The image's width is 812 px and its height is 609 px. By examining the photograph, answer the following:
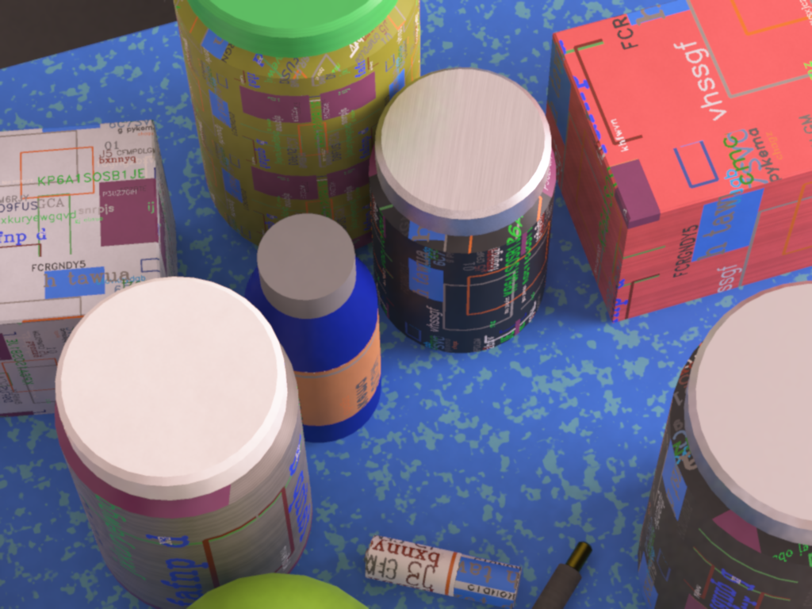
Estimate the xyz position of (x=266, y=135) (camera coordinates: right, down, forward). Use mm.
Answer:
(-45, -54, 726)

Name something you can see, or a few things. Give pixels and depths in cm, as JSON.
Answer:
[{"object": "jar", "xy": [461, 208], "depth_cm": 69.9}, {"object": "bottle", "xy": [321, 321], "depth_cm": 70.4}]

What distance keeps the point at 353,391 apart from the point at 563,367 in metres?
0.082

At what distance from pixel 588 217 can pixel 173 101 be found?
16.4cm

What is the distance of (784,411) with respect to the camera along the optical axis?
2.050ft

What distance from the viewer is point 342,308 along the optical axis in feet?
2.315

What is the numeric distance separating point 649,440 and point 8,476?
218mm

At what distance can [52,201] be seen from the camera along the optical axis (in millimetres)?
734

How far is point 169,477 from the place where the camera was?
2.114 feet

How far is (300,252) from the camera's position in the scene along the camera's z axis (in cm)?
69.7

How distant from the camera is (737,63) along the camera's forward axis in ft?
2.463

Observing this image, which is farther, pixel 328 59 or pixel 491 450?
pixel 491 450

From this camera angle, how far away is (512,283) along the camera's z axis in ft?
2.444

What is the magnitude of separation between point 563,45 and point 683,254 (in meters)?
0.081

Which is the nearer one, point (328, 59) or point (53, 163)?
point (328, 59)

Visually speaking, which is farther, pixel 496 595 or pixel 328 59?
pixel 496 595

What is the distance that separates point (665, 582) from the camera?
0.704 m

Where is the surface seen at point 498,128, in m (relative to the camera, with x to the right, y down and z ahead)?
(0.029, -0.055, 0.712)
